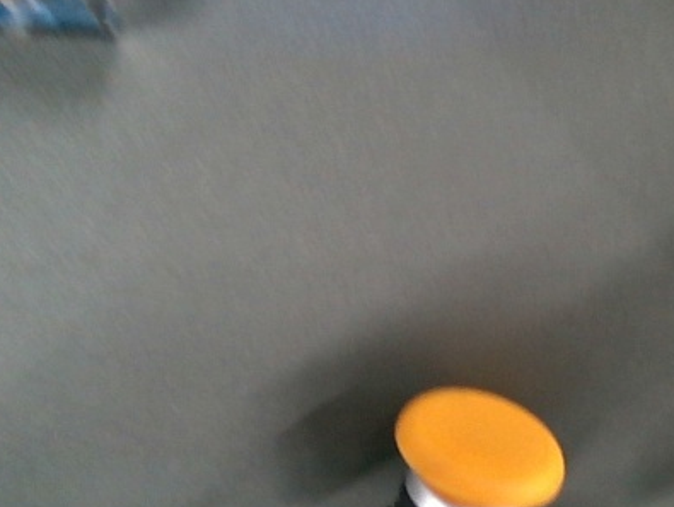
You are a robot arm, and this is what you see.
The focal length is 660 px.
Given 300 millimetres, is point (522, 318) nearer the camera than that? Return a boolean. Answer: True
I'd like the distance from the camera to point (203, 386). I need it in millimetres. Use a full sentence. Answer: The z-distance from the camera to point (203, 386) is 169 millimetres.
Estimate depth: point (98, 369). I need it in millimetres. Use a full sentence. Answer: The depth of point (98, 369) is 170 millimetres.
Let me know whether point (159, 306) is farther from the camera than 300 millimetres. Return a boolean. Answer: False
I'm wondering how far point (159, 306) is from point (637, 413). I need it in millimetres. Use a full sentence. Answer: The distance of point (637, 413) from point (159, 306) is about 123 millimetres.
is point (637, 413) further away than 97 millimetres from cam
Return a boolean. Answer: True
